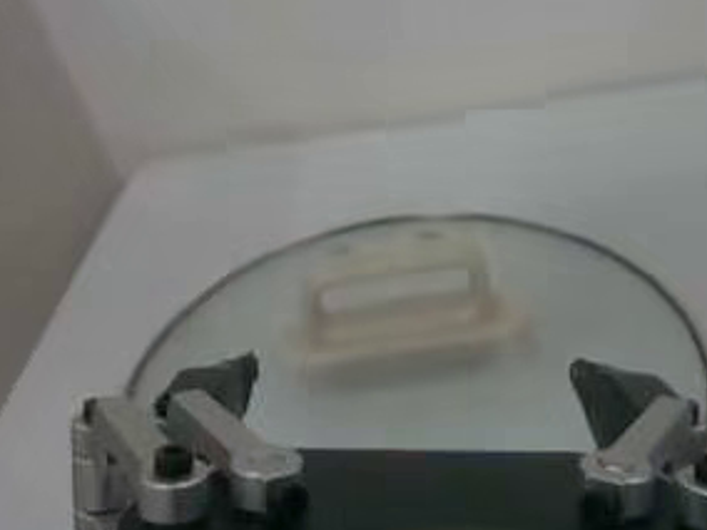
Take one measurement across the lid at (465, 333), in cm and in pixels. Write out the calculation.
Actual size: about 27.7 cm
Edges: (163, 333), (695, 333)
Size in pixels = 695 - 163 = 532 px
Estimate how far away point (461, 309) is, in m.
0.38
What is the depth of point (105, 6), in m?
0.62
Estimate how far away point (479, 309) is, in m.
0.38
